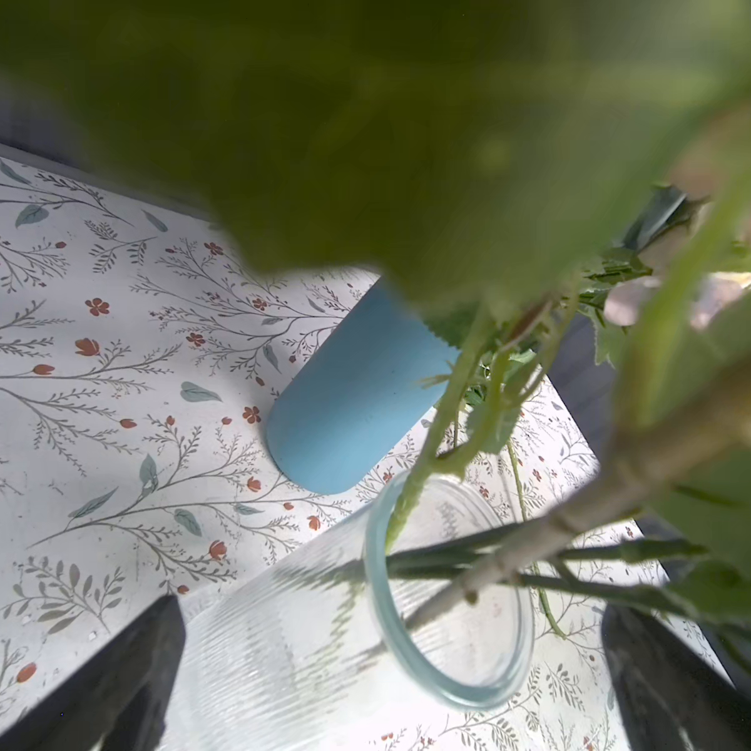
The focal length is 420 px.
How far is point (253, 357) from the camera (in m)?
0.400
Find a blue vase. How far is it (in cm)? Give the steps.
Location: (354, 400)
Edges: (311, 357), (402, 437)
Apparent size = sqrt((402 - 311)**2 + (437 - 357)**2) = 121 px
Actual size ~ 8.7 cm
Distance = focal length * actual size / apparent size = 420 * 8.7 / 121 = 30.2 cm
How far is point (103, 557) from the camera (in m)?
0.247
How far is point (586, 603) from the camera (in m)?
0.484
